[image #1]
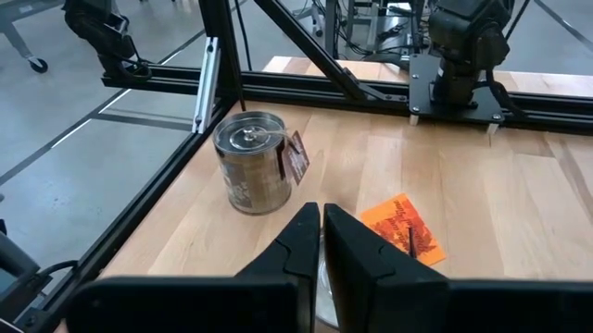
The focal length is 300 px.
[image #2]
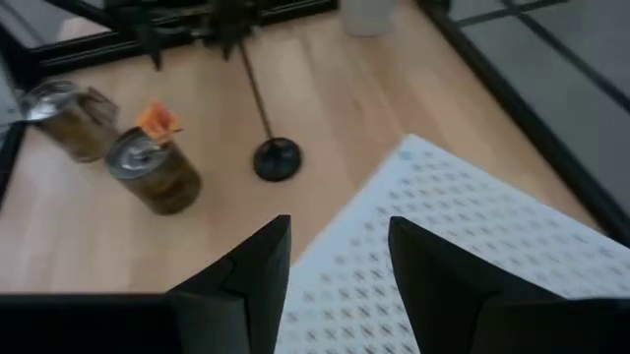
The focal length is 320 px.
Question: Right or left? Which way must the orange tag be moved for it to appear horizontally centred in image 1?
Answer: left

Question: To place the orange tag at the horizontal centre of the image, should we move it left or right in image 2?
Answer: right

